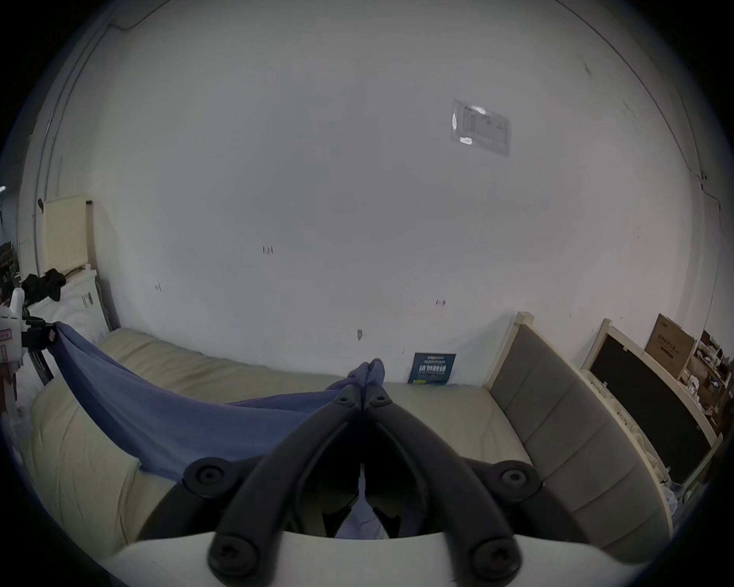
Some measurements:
The estimated depth of the spot at column 258, row 350 from the camera is 824 mm.
A string stretched from the spot at column 349, row 259 to the spot at column 290, row 221 would measure 229 mm.
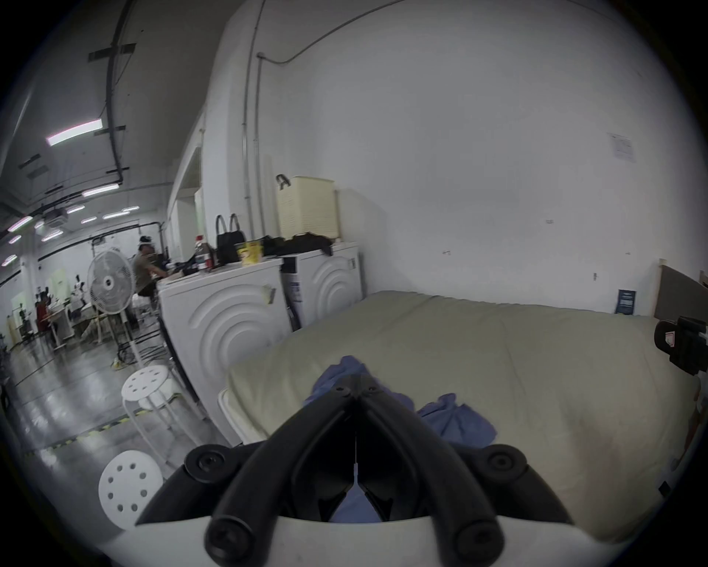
The estimated depth of the spot at column 380, row 405 from the camera is 77 mm.
A string stretched from the spot at column 538, row 251 to the spot at column 511, row 407 would measure 950 mm.
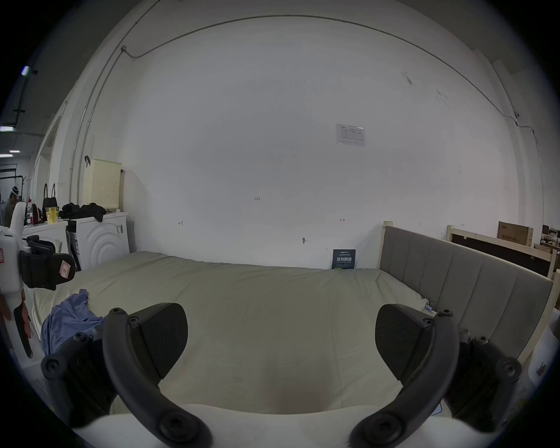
The estimated depth of the spot at column 321, row 152 from the camera is 1117 mm.
A string stretched from the spot at column 175, row 188 to the spot at column 144, row 139 would measure 725 mm.
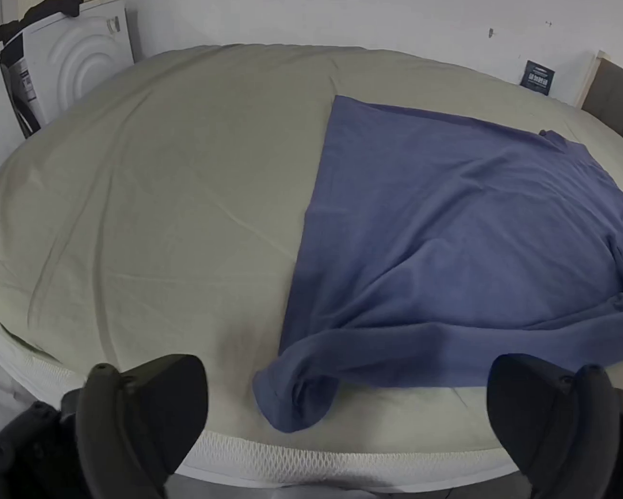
The estimated depth of the spot at column 511, row 20 from the camera is 624 mm.
A string stretched from the spot at column 224, row 422 to the spot at column 153, row 307 would measure 114 mm.
